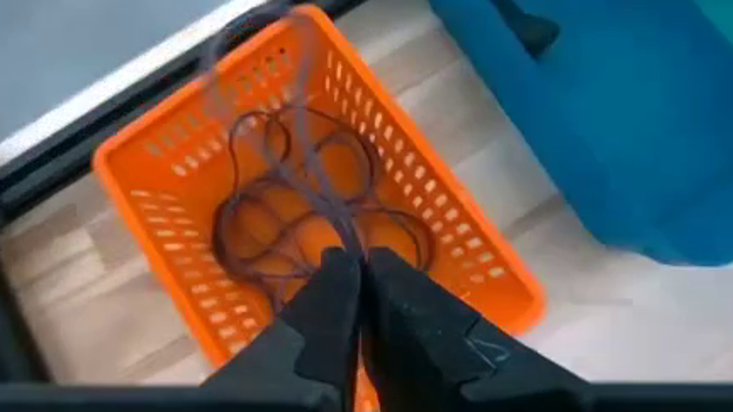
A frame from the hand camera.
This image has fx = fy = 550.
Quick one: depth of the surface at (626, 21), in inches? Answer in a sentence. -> Along the camera's viewing axis, the surface at (626, 21) is 10.9 inches out.
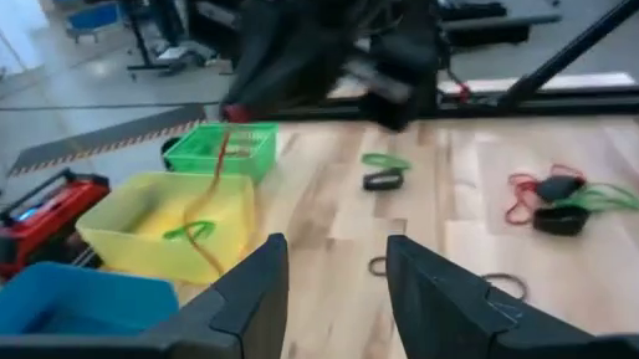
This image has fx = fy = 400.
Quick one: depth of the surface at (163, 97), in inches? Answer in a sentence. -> Along the camera's viewing axis, the surface at (163, 97) is 147.3 inches out.
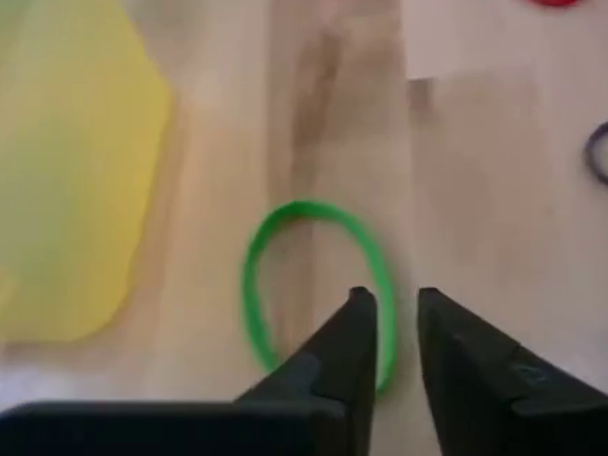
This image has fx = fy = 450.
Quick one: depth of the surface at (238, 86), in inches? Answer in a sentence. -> Along the camera's viewing axis, the surface at (238, 86) is 7.4 inches out.
